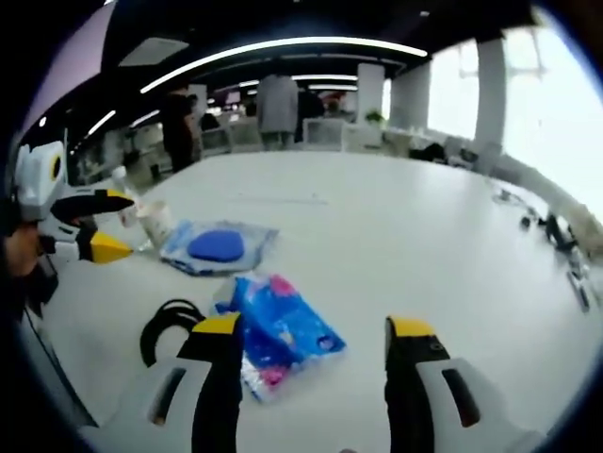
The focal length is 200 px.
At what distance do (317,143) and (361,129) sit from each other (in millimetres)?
1355

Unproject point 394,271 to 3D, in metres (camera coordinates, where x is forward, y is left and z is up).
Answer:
(0.273, -0.123, -0.061)

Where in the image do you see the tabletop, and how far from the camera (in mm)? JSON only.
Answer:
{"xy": [405, 236], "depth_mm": 348}

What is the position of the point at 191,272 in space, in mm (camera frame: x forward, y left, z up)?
(269, 187, -66)

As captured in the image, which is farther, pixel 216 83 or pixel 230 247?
pixel 216 83

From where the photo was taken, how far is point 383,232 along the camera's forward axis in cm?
35.7

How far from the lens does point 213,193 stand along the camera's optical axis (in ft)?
1.747

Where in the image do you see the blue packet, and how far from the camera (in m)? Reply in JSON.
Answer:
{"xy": [278, 330], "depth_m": 0.174}

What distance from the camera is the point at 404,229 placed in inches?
14.38

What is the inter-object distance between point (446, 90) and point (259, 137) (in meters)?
3.405

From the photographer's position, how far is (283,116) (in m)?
1.808

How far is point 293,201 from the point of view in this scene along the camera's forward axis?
0.467 metres

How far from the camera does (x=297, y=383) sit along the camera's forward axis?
148mm

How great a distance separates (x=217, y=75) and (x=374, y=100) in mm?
4237

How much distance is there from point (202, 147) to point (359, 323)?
9.357 ft

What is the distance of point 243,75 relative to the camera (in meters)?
3.816

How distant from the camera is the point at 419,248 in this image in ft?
1.033

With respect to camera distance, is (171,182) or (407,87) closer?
(171,182)

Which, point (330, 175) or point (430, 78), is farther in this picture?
point (430, 78)

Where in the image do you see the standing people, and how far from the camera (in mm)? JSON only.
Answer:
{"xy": [276, 109], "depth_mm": 1761}
